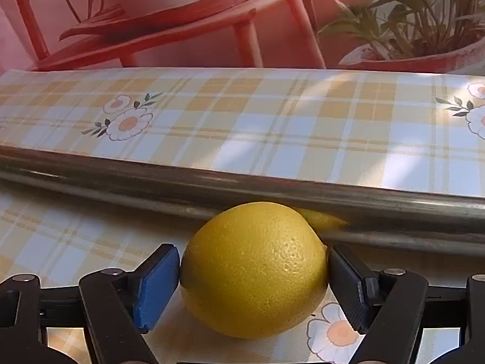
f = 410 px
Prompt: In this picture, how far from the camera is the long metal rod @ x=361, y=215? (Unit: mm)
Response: ~170 mm

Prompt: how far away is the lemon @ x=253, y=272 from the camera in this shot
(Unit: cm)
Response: ~11.9 cm

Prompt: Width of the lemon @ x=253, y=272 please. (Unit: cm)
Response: ~4.9 cm

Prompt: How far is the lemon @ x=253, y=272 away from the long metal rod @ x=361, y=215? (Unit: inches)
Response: ~2.8 in

